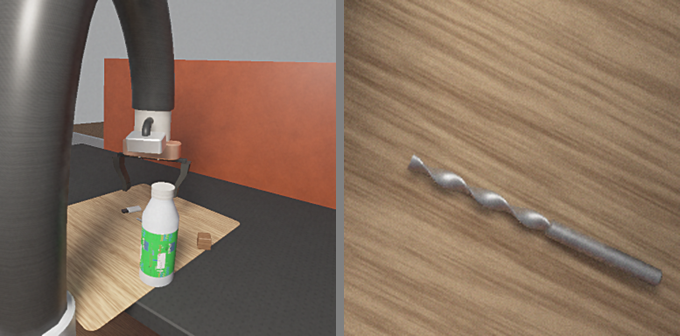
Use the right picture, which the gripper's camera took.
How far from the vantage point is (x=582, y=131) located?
0.166 meters

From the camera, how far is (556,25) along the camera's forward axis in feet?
0.524

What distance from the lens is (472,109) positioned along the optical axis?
164mm

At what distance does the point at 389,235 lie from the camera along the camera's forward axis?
0.172 meters

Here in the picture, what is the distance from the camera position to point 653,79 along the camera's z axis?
0.533 ft
